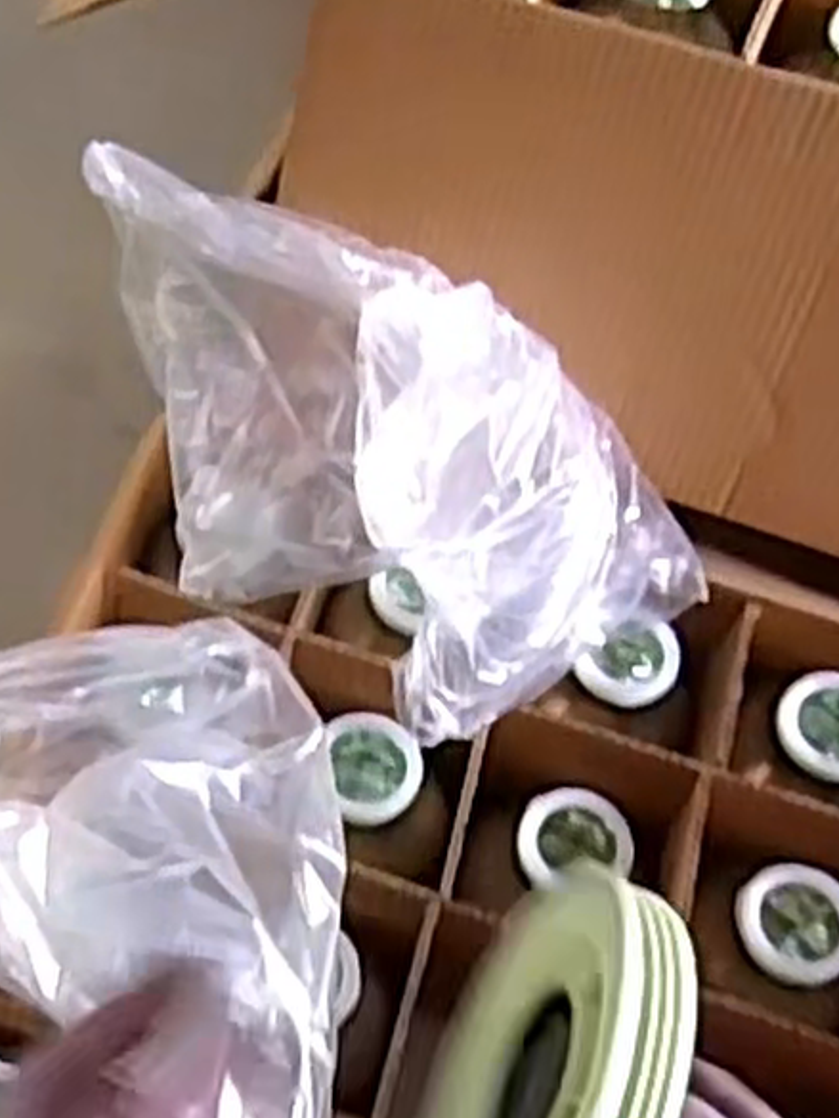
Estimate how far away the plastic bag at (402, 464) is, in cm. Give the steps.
Endpoints: (86, 184), (702, 570)
Physical span ~ 37.6 cm
Span in the image = sqrt((702 - 86)**2 + (570 - 184)**2) = 727 px
Focal length ~ 1410 px
Distance = focal length * physical span / span in the image = 1410 * 37.6 / 727 = 72.9 cm
